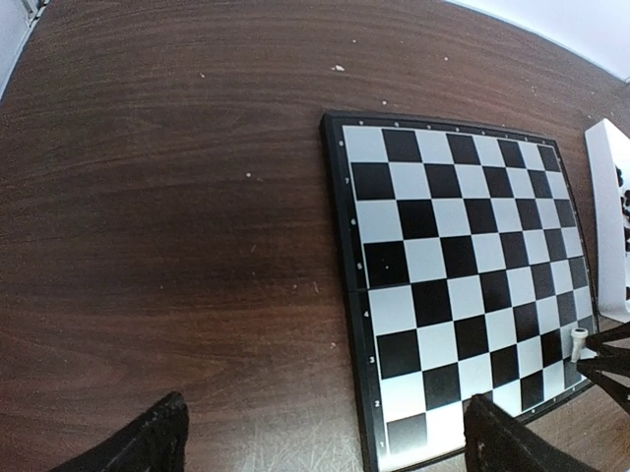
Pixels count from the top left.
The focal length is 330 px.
Pixel column 418, row 331 to pixel column 373, row 380, how far? Give it in millimeters. Write numbers in words.
Forty-seven millimetres

Range to pixel column 308, row 191? Give it in millimeters. Write numbers in words.
Two hundred fifty millimetres

Depth estimate for pixel column 373, row 380, please. Give it in millimeters. Write numbers in words.
Two hundred eleven millimetres

I'd like to know which is nearer the camera: pixel column 178, row 409 or pixel column 418, row 331.
Pixel column 178, row 409

is the camera less than 400 millimetres away from pixel column 467, row 394
Yes or no?
Yes

So how far away from us is pixel column 244, row 204 in this picture? Give it in millimeters. Write numbers in words.
Two hundred thirty-eight millimetres

is pixel column 454, row 332 further away than 120 millimetres from cam
Yes or no?
Yes

